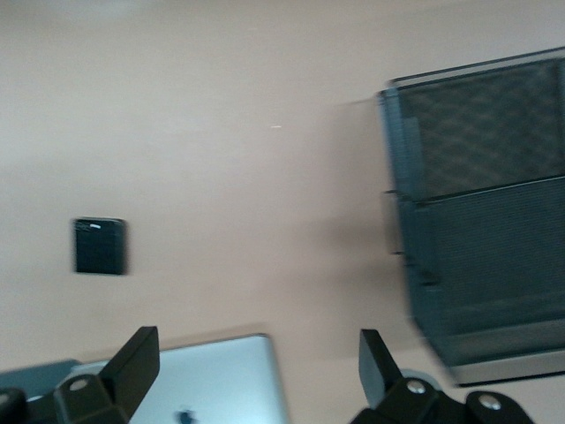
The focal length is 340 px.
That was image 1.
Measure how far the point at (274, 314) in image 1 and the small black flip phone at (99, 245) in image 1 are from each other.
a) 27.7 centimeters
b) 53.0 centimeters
a)
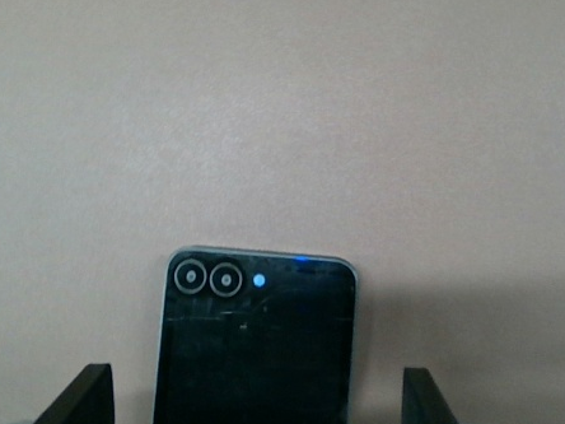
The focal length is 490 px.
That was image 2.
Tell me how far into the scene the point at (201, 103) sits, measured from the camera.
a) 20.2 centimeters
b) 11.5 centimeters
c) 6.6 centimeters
a)
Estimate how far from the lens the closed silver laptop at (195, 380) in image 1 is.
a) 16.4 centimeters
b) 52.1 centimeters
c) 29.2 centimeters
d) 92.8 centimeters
b)
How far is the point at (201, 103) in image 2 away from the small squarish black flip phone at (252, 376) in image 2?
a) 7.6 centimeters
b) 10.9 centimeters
b)
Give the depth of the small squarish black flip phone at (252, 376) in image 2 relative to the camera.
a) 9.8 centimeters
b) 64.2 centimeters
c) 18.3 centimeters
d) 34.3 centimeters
c)
